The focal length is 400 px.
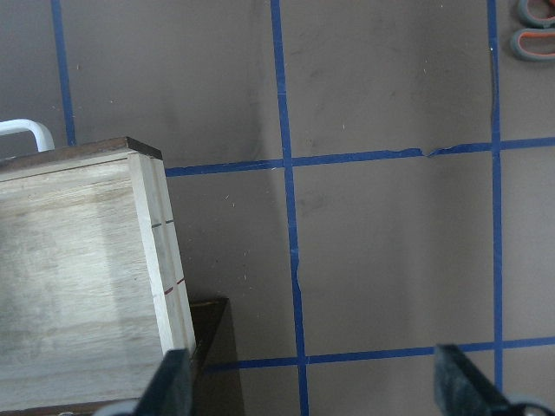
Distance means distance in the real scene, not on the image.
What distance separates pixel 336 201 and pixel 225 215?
13.0 centimetres

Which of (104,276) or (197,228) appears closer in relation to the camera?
(104,276)

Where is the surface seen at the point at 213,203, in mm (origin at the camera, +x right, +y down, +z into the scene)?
(-75, -7, 464)

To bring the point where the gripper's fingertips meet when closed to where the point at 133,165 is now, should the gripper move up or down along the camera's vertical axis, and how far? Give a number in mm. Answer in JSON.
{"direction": "up", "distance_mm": 90}

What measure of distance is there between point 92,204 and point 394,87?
0.333 m

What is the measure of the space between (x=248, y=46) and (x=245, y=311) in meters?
0.303

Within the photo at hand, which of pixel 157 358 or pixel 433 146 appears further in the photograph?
pixel 433 146

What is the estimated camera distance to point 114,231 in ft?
1.146

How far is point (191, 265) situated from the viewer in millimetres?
473

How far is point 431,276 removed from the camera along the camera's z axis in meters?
0.473

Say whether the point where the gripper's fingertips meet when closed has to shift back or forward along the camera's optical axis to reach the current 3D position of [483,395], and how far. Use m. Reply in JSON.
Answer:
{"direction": "back", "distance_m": 0.049}

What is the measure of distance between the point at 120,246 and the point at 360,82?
0.302m

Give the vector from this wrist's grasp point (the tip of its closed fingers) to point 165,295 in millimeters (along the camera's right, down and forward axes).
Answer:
(-98, 7, 143)

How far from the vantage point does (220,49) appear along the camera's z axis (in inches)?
17.43

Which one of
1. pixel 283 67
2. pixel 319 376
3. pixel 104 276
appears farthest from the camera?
pixel 319 376

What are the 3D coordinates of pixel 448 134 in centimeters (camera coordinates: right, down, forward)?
(19.1, -8.4, 45.3)

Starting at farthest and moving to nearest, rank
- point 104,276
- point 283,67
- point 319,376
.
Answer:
point 319,376 > point 283,67 > point 104,276

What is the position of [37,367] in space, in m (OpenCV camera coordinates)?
(-0.212, 0.139, 0.352)

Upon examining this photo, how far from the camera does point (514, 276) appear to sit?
472mm

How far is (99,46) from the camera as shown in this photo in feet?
1.453

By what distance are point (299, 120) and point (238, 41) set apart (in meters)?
0.108

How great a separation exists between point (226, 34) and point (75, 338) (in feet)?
1.116

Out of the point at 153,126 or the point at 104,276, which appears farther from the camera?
the point at 153,126

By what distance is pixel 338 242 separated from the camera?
46.8 cm

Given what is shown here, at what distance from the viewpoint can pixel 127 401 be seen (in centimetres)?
35.0

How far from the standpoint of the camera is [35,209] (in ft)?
1.145

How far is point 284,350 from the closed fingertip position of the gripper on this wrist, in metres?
0.343
